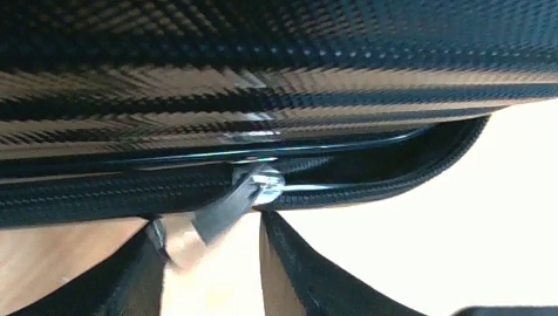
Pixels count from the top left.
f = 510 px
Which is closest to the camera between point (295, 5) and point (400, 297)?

point (295, 5)

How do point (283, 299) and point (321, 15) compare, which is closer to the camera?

point (321, 15)

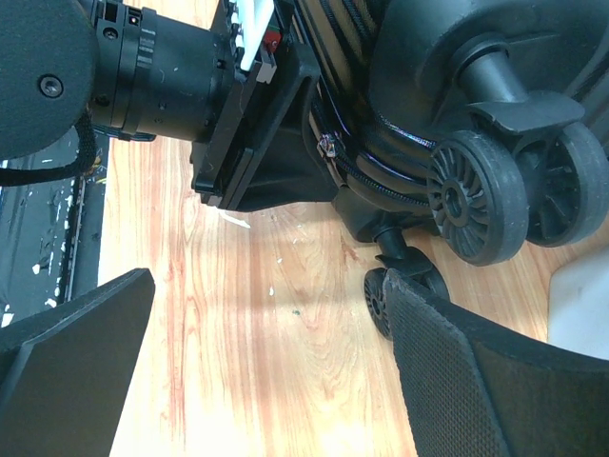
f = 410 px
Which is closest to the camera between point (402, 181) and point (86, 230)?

point (402, 181)

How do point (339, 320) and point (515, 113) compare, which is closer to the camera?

point (515, 113)

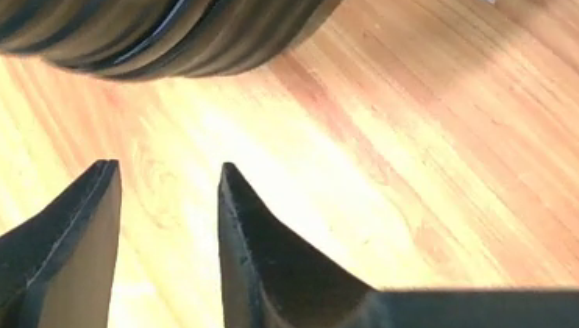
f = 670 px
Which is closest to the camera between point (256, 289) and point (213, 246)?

point (256, 289)

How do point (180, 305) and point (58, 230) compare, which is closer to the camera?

point (58, 230)

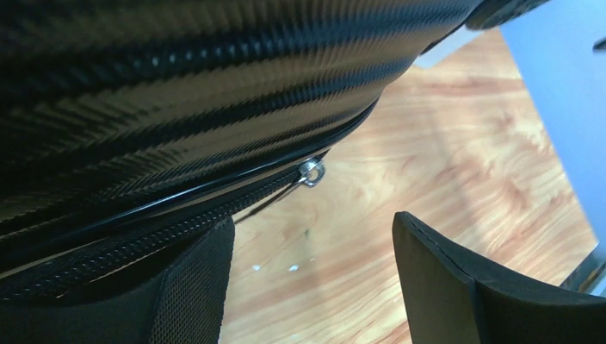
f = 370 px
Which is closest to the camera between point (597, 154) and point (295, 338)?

point (295, 338)

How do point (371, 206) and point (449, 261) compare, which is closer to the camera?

point (449, 261)

